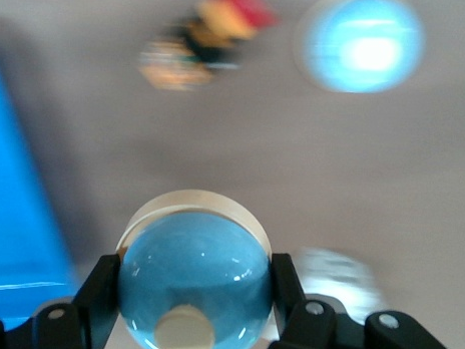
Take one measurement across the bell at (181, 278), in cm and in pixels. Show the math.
True size ~ 5.4 cm
Edges: (118, 280), (270, 277)
Size in pixels = sqrt((270 - 118)**2 + (280 - 277)**2) = 152 px
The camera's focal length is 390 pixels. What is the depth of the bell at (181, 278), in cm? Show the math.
Depth = focal length * true size / size in pixels = 390 * 5.4 / 152 = 13.9 cm
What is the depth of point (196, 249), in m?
0.13
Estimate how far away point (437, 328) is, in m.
0.33
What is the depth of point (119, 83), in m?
0.28
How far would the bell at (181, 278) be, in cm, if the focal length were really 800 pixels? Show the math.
Depth = focal length * true size / size in pixels = 800 * 5.4 / 152 = 28.4 cm
